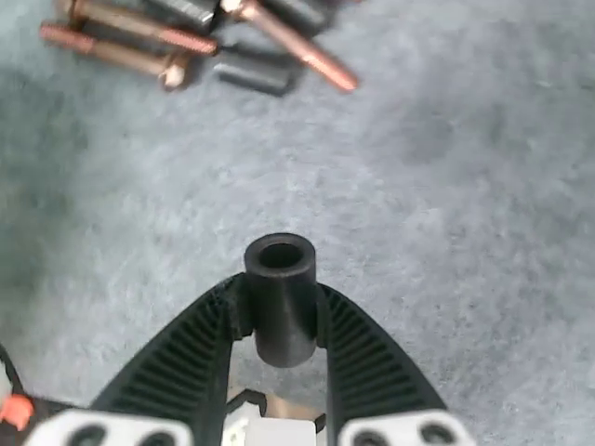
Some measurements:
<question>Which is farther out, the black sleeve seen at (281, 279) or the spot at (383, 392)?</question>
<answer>The black sleeve seen at (281, 279)</answer>
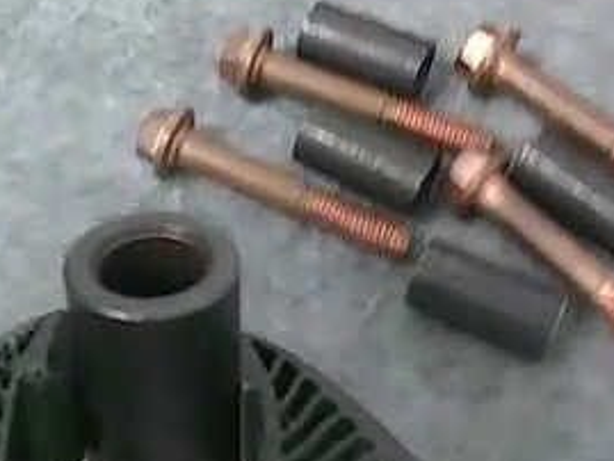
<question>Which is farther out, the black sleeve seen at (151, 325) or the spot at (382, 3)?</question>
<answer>The spot at (382, 3)</answer>
